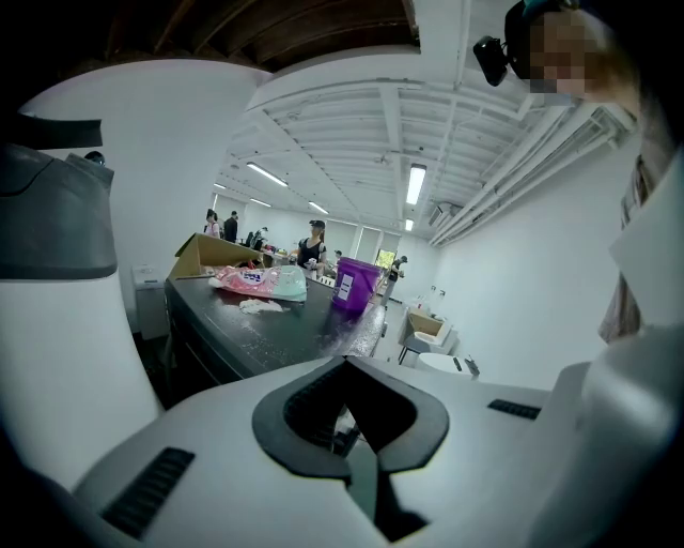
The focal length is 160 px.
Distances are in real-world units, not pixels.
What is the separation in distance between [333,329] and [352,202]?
4.241 meters

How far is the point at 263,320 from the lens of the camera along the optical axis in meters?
0.311

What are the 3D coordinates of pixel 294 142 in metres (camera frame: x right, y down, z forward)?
(-0.760, -2.206, 2.141)

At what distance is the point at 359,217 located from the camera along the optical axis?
417.6 cm

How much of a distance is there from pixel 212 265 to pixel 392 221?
4036mm

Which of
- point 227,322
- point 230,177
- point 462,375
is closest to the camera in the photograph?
point 227,322

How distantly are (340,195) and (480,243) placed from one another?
3.339 metres

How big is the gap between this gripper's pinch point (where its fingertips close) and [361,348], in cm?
23.3

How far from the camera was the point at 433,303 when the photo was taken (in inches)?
151.28

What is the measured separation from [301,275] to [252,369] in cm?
33.4

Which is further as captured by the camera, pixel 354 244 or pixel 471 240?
pixel 354 244

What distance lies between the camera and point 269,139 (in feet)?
6.965

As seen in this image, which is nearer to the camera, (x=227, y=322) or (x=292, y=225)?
(x=227, y=322)

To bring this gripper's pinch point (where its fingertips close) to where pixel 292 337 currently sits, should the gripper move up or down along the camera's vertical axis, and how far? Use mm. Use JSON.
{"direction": "down", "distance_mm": 60}

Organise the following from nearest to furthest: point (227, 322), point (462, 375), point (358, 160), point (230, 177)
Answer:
1. point (227, 322)
2. point (462, 375)
3. point (358, 160)
4. point (230, 177)

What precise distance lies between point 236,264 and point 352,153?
239.9cm

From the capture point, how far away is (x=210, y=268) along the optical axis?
806 mm

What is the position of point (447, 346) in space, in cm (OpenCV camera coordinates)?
(158.8, 102.4, 206.1)

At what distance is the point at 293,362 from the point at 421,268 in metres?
4.580

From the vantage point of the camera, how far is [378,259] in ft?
13.936

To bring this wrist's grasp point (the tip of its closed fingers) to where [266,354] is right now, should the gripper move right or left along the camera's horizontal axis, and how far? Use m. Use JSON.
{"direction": "left", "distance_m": 0.121}

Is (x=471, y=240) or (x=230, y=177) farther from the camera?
(x=230, y=177)

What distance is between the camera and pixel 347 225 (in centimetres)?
428.6

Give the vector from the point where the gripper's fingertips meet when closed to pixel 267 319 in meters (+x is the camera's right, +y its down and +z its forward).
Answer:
(-0.165, 0.036, 0.213)

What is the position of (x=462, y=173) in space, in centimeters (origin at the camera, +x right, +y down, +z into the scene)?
(170.1, -146.0, 172.7)

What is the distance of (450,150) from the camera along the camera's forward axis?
4.640ft

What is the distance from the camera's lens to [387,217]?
3.927 m
